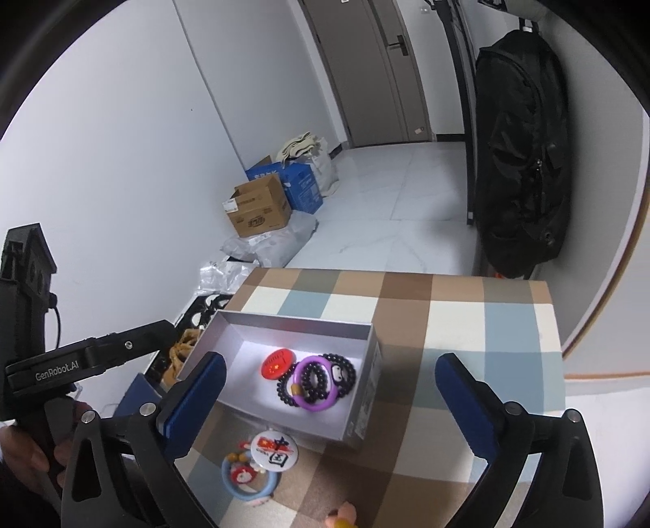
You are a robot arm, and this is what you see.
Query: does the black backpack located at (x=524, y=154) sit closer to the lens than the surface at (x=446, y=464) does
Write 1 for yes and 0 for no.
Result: 0
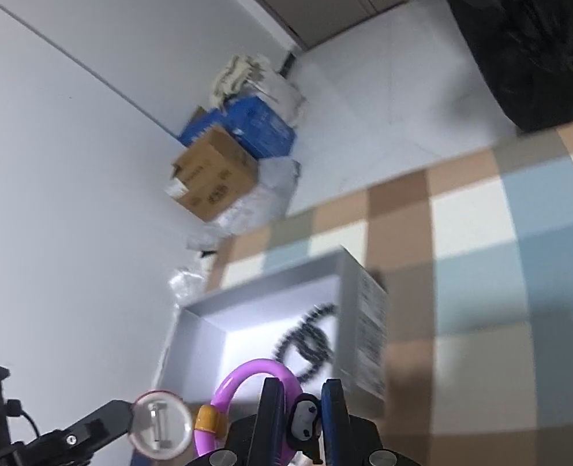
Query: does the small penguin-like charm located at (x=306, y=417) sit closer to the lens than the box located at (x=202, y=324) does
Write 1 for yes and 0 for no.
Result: 1
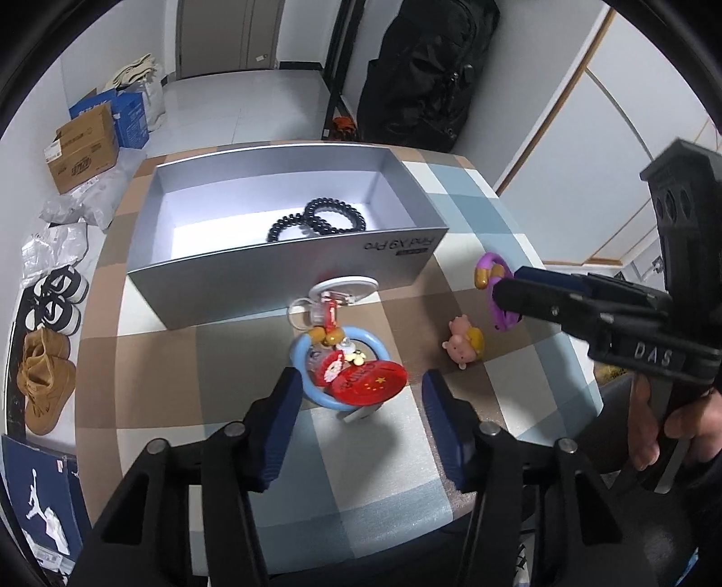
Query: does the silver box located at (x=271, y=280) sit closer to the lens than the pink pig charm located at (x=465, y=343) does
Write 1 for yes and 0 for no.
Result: 1
